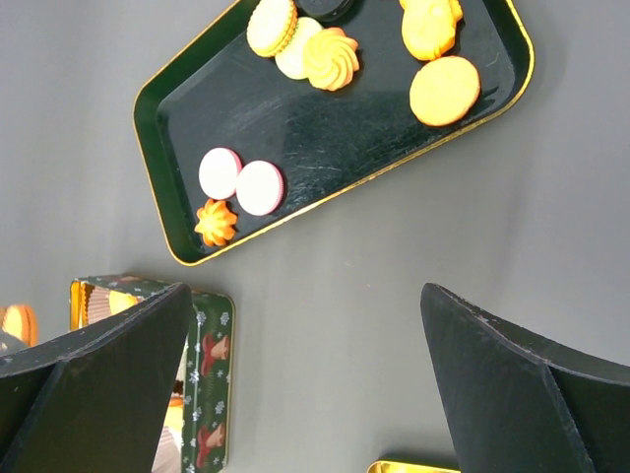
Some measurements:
From the camera's viewpoint, would 'go right of the round orange cookie at (447, 86)' be a good hint for finding the orange patterned cookie at (331, 61)? Format: JSON
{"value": "no"}
Scanning the image like a line of Arabic text, which would you come to first, the round orange cookie at (447, 86) or the ridged orange cookie at (274, 17)? Format: JSON
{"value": "the round orange cookie"}
